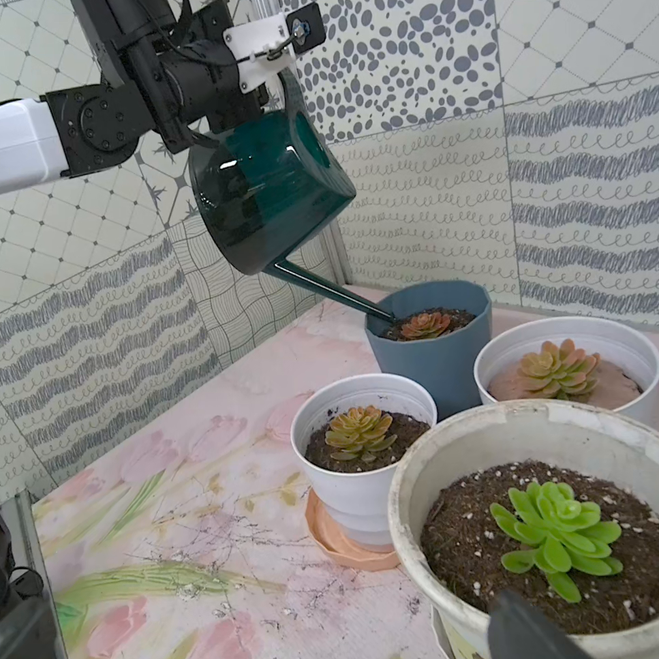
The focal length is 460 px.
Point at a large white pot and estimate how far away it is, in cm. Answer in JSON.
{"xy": [581, 438], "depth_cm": 30.7}
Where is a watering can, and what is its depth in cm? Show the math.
Location: (272, 188)
Endpoints: (225, 257), (354, 187)
Size in pixels = sqrt((354 - 225)^2 + (257 - 187)^2) = 147 px
Actual size: about 16.5 cm
Distance = focal length * actual size / size in pixels = 460 * 16.5 / 147 = 51.6 cm
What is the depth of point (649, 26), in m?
0.45
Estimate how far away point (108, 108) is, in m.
0.36
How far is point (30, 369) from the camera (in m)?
0.72
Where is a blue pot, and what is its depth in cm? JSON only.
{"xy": [436, 361], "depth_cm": 47.4}
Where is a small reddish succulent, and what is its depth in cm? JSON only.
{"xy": [559, 370], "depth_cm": 37.7}
